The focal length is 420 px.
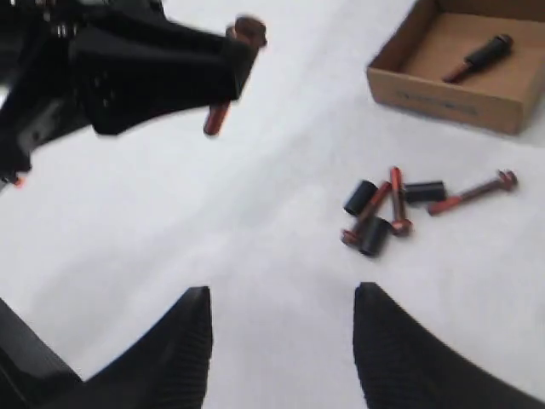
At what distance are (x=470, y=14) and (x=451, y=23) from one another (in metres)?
0.020

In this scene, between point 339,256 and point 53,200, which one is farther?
point 53,200

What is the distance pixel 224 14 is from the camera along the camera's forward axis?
2.072ft

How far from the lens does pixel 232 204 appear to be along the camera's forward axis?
451mm

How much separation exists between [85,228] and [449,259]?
0.411 metres

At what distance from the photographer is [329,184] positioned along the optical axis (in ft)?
1.371

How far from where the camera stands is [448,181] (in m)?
0.374

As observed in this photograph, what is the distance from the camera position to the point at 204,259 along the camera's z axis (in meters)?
0.429

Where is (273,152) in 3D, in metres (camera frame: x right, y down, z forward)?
(-0.005, -0.037, 0.464)

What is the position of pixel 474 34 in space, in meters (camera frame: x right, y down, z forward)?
(0.203, -0.156, 0.436)

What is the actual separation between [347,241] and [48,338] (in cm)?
33.5

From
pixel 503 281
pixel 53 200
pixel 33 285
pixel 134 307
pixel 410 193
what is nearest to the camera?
pixel 503 281

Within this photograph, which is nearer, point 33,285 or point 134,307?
point 134,307

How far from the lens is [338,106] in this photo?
463 mm

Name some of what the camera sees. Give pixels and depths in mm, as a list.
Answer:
- box (443, 95): 374 mm

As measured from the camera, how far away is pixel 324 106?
471 mm

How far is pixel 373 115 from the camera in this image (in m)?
0.439
